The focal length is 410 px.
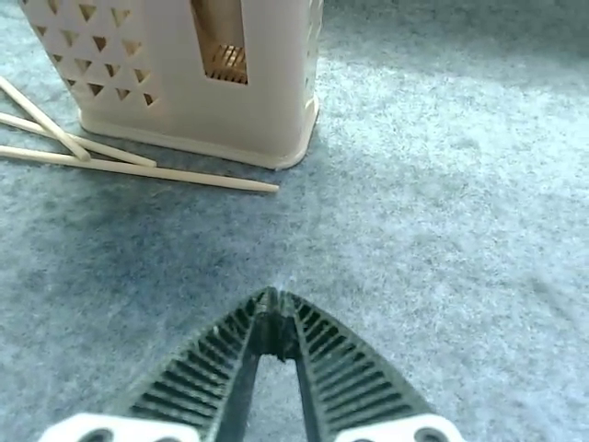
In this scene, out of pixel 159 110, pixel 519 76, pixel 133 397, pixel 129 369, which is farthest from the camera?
pixel 519 76

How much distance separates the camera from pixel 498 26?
0.34m

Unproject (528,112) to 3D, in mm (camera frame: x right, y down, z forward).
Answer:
(154, -75, 287)

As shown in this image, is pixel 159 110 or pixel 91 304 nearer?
pixel 91 304

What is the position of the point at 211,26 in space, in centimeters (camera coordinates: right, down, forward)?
(-4.2, -8.8, 18.7)

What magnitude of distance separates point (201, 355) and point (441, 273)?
151 mm

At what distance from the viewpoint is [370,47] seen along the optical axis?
1.042ft

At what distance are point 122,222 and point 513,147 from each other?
9.42 inches

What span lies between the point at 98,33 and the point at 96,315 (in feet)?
0.43

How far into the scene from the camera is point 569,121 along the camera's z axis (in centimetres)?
28.5

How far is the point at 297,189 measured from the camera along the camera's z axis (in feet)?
0.78

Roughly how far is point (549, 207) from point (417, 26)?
18.4cm

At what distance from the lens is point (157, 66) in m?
0.20

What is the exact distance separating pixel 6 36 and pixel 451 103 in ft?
1.06

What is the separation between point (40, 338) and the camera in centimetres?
18.5

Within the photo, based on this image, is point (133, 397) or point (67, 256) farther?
point (67, 256)

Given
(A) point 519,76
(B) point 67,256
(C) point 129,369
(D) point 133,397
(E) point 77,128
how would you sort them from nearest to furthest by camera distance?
1. (D) point 133,397
2. (C) point 129,369
3. (B) point 67,256
4. (E) point 77,128
5. (A) point 519,76

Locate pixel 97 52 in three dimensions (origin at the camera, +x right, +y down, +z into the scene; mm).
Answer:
(-103, -83, 205)

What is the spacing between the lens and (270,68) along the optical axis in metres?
0.19

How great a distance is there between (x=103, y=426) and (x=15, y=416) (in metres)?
0.14

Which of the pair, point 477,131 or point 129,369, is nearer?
point 129,369

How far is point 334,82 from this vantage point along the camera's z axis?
29.3 centimetres

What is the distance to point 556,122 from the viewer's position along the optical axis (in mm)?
283
